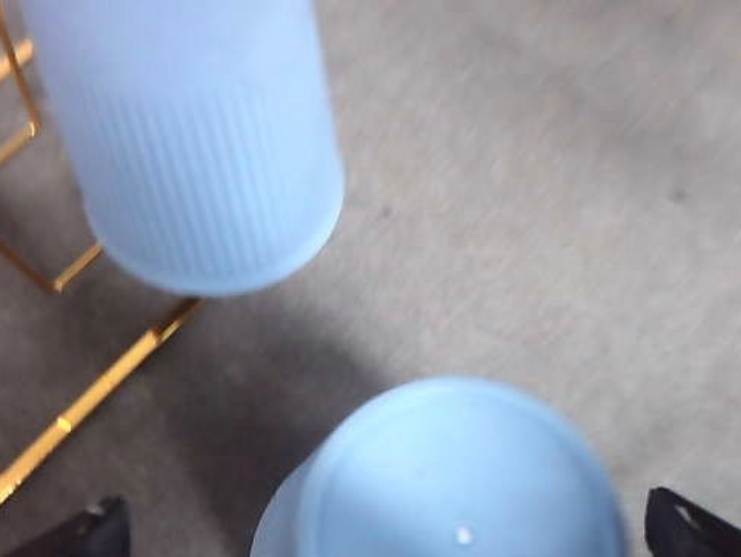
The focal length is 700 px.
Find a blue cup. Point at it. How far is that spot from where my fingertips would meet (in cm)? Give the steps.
Where the fingertips would meet: at (395, 513), depth ≈ 12.3 cm
Blue cup: at (185, 82), depth ≈ 14.8 cm
Ahead = object depth − fingertip depth = 14.8 − 12.3 = 2.5 cm
Right of the fingertips ≈ -4.4 cm
Down from the fingertips ≈ -8.5 cm
Straight-line distance = √(ahead² + right² + down²) = √(2.5² + (-4.4)² + (-8.5)²) = 9.9 cm
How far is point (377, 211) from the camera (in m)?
0.285
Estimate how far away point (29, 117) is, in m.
0.277
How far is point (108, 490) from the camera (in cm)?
23.4
